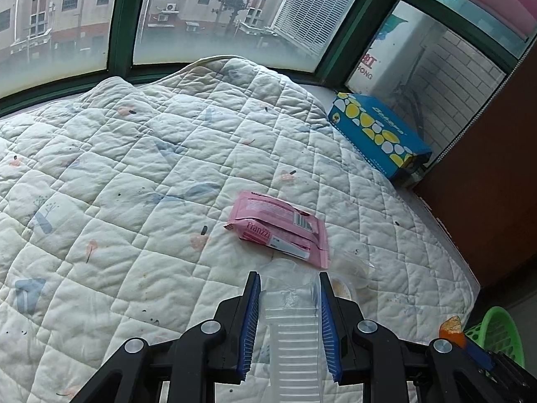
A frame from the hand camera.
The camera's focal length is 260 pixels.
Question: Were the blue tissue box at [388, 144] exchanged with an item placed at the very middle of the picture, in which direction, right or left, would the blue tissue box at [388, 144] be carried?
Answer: left

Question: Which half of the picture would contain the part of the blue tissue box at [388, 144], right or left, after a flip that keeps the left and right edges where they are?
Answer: right

